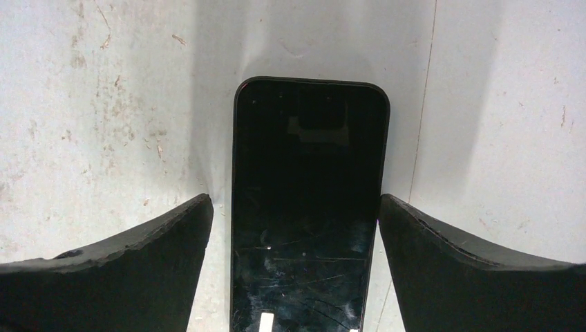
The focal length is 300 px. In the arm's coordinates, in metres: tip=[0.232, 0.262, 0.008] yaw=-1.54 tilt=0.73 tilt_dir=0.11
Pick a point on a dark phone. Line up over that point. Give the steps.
Dark phone: pixel (309, 173)
Going straight down, the gripper lands at: (294, 202)
Offset right in the picture ≈ 0.008 m
Offset up in the picture ≈ 0.015 m
Picture right, in the arm's axes = (cos(yaw), sin(yaw)) = (cos(-1.54), sin(-1.54)) = (0.031, -1.000)
Picture up, in the arm's axes = (-sin(yaw), cos(yaw)) = (1.000, 0.031)
Move = offset right × picture right + offset up × picture up = 0.008 × (0.031, -1.000) + 0.015 × (1.000, 0.031) = (0.015, -0.008) m
Target = tip + move = (0.232, 0.262) + (0.015, -0.008) = (0.247, 0.254) m
Length of the move = √(0.015² + (-0.008)²) = 0.017 m
Lined up already (within 0.02 m)? 0.017 < 0.02, so yes
